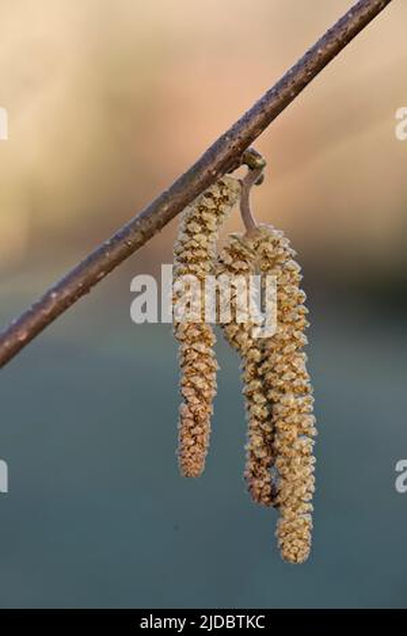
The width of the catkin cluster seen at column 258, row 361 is 2cm.
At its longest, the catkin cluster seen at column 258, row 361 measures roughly 6cm.
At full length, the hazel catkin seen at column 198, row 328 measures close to 4cm.
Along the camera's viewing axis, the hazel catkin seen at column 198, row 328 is 22cm out.
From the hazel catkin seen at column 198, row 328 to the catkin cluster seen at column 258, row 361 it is 1cm.
